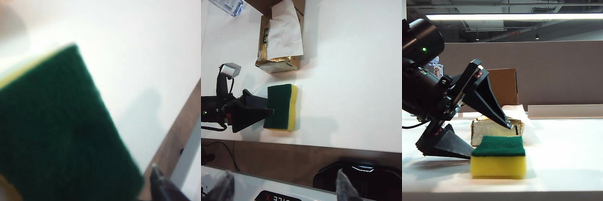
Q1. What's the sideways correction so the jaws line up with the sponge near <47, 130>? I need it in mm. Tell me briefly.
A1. Approximately 15 mm left.

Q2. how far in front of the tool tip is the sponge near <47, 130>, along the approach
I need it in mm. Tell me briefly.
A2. 32 mm along the approach axis.

